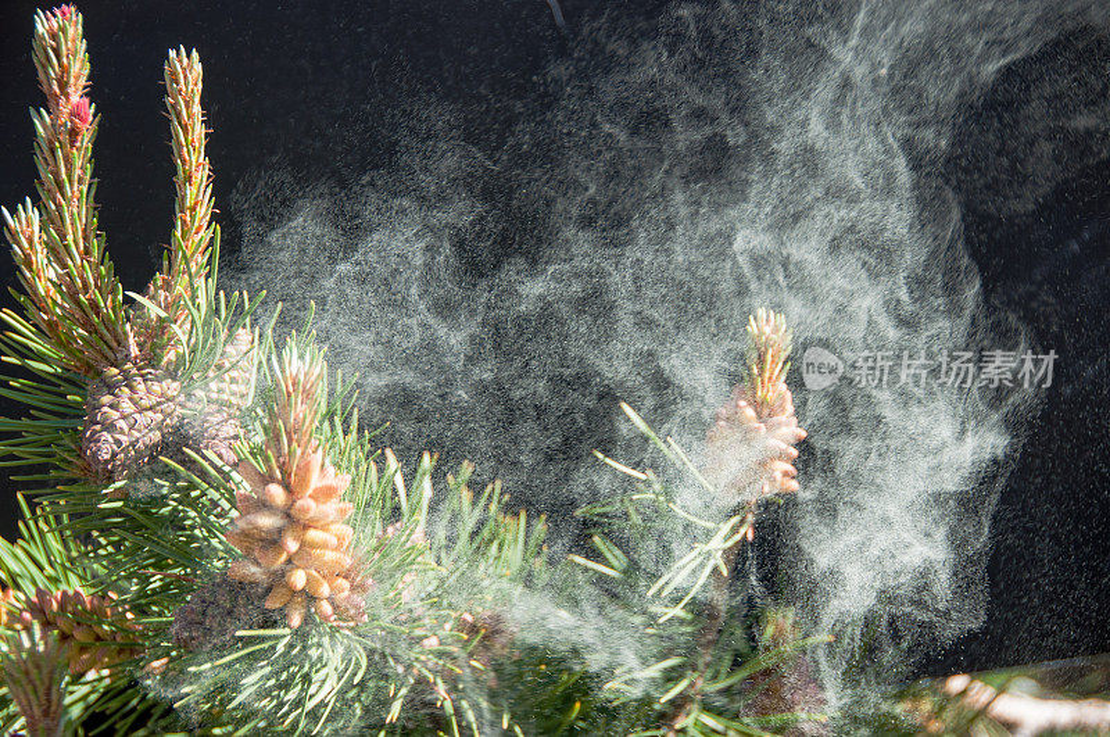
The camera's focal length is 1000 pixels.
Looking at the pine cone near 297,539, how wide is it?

roughly 3.0 cm

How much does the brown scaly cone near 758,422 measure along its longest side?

roughly 6.0 cm

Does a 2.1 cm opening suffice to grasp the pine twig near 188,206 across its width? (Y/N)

Y

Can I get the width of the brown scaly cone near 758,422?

roughly 2.9 cm

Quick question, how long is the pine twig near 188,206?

roughly 9.3 cm

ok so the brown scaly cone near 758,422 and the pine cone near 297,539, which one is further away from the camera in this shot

the brown scaly cone

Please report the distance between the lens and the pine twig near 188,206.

roughly 29.9 cm

